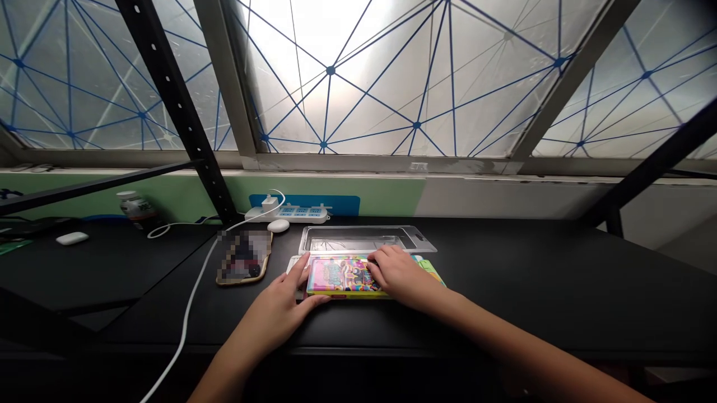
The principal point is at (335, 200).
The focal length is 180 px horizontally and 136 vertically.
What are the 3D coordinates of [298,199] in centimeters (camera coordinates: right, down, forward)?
(-11.7, -0.3, 56.3)

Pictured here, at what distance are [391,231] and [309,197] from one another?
279 millimetres

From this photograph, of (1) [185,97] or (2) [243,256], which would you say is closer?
(1) [185,97]

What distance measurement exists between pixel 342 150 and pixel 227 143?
1.242ft

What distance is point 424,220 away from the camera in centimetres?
58.1

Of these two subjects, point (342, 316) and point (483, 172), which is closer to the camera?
point (342, 316)

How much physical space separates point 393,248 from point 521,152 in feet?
1.950

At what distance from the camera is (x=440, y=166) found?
0.562 metres

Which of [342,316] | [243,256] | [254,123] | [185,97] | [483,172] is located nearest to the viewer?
[342,316]

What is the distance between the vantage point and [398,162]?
55.3 centimetres

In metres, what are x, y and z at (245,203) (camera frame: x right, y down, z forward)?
(-0.286, 0.015, 0.561)

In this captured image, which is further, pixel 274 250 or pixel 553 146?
pixel 553 146

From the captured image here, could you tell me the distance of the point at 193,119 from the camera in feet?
1.292

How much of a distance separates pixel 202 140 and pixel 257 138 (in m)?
0.138

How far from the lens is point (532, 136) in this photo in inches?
19.97

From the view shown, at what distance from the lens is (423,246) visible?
38.2 cm

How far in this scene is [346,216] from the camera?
594 mm

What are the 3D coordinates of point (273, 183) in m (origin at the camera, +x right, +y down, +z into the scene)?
(-0.188, -0.064, 0.535)

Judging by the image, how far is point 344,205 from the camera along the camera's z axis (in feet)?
1.873

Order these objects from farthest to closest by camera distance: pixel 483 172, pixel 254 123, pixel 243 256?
pixel 243 256 > pixel 483 172 > pixel 254 123

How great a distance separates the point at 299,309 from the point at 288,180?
41.2 centimetres

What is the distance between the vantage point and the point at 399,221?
57.7cm

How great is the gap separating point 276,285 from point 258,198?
15.47 inches
